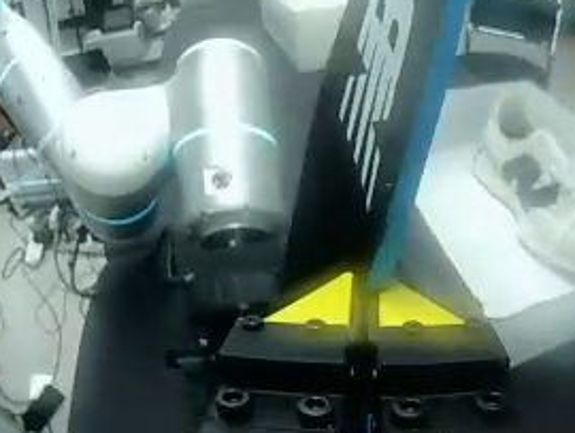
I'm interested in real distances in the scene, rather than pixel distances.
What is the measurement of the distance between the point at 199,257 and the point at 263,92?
0.538ft

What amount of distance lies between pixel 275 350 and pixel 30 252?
1939 millimetres

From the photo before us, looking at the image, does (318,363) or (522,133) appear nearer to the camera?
(318,363)

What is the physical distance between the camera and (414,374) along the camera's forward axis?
7.9 centimetres

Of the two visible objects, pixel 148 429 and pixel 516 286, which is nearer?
pixel 148 429

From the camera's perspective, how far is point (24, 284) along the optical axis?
1.58m

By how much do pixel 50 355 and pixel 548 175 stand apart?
1508 millimetres

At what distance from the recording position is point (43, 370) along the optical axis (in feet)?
4.21

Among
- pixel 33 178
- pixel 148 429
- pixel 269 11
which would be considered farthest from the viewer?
pixel 33 178

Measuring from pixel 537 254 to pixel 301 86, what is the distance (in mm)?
584

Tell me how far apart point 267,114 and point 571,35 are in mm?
3653

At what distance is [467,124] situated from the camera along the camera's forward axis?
59.5cm

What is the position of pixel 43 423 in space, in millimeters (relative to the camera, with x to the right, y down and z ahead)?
(-731, 643, 1088)

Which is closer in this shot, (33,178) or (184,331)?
(184,331)

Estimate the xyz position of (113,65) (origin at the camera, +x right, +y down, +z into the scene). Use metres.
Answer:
(-1.291, -1.008, 2.961)

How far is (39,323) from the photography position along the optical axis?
1437 mm

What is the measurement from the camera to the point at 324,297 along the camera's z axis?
0.10 metres

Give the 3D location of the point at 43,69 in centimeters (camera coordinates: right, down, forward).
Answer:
(-29.5, -15.1, 45.6)

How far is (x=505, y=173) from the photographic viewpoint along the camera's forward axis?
518mm

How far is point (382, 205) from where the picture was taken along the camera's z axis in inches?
4.04

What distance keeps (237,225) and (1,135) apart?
6.782 ft

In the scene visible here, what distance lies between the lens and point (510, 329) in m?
0.32

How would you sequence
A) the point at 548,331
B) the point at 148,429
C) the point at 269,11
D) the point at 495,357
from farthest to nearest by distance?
1. the point at 269,11
2. the point at 148,429
3. the point at 548,331
4. the point at 495,357
